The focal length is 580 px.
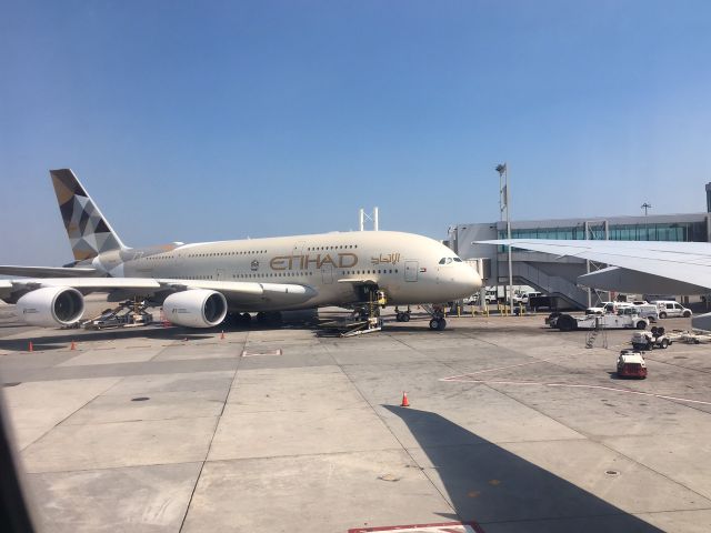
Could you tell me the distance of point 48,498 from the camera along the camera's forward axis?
6.50 m

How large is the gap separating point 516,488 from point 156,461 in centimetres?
465

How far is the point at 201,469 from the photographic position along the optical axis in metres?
7.45

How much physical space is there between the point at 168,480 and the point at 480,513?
3.74m

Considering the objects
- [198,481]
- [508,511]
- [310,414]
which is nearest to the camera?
[508,511]

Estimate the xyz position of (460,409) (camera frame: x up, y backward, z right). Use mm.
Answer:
(-2566, -10453, 1887)

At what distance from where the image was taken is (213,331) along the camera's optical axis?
1102 inches

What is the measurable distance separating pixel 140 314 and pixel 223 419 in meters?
25.5

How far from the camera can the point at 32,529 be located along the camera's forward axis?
286cm

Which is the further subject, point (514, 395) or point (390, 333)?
point (390, 333)

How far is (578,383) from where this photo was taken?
501 inches

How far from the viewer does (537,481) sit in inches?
265

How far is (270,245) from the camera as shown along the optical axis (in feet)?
94.4

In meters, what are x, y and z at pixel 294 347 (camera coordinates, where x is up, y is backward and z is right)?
(-2.84, -20.53, -2.14)

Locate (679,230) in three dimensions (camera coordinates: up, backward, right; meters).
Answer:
(2.59, -41.72, 23.23)

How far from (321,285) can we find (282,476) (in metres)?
19.8

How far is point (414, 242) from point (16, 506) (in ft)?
76.4

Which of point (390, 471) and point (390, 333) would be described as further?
point (390, 333)

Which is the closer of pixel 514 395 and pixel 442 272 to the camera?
pixel 514 395

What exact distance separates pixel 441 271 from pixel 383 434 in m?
16.3

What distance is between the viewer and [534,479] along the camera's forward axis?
682cm

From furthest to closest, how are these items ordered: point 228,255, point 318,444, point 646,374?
1. point 228,255
2. point 646,374
3. point 318,444

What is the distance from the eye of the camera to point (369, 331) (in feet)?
81.8
